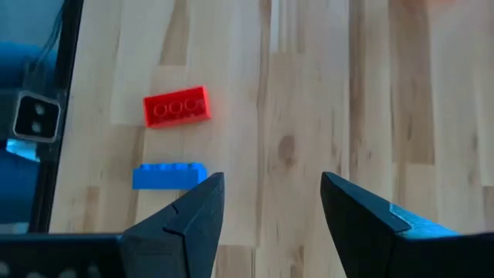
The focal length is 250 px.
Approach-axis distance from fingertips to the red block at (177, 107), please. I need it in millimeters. Around 150 millimeters forward.
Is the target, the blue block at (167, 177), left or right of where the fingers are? That's left.
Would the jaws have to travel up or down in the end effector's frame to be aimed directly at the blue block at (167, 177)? You'd move down.
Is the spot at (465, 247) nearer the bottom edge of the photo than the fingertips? Yes.
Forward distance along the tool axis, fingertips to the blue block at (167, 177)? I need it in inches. Approx. 4.3 inches.
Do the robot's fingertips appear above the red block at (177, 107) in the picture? No.
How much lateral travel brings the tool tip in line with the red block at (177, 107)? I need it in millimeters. Maybe 86 millimeters left.
